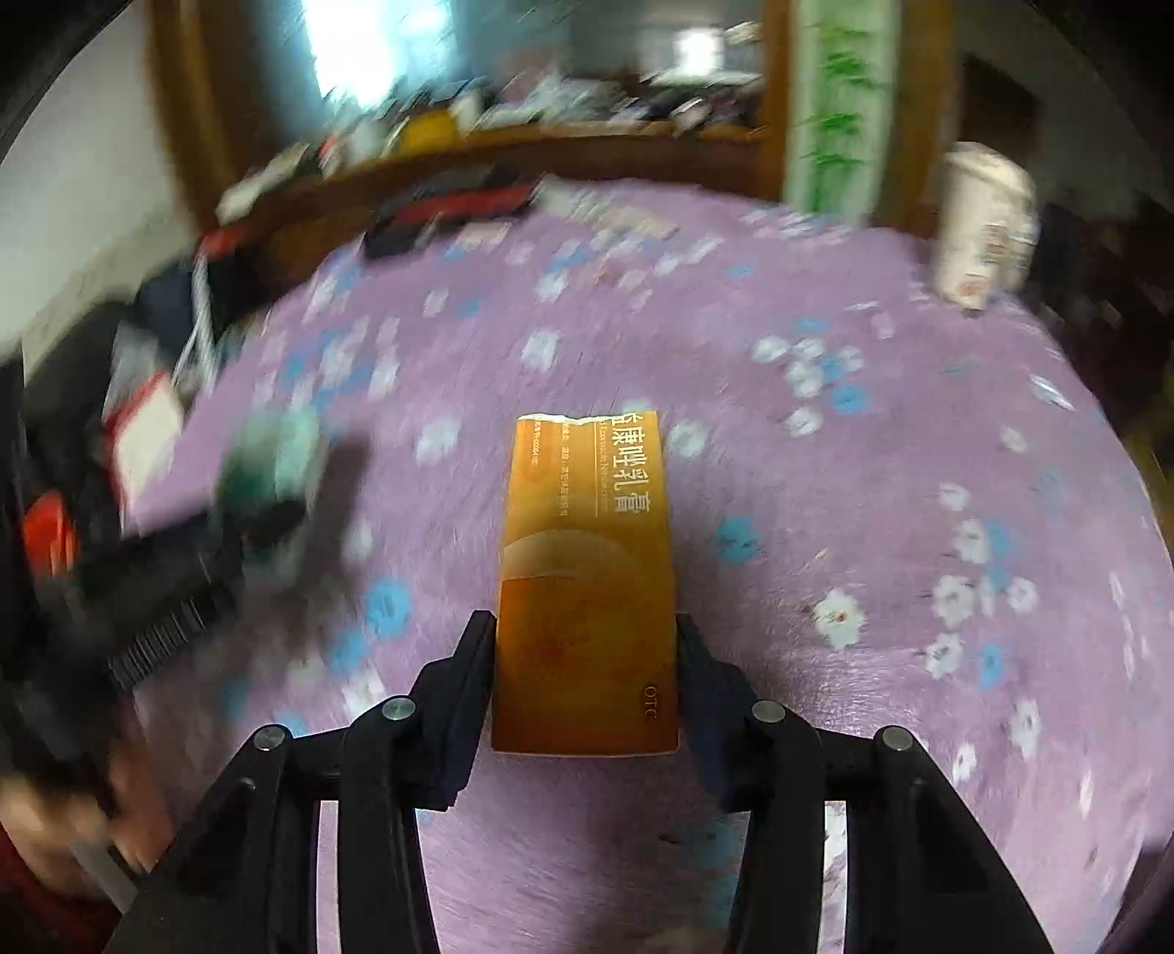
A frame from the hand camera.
Looking at this photo, is the orange medicine box or the teal packet farther from where the picture was taken?
The teal packet.
What's the grasp width for the orange medicine box? (in inches) A rough figure will do.
Roughly 2 inches.
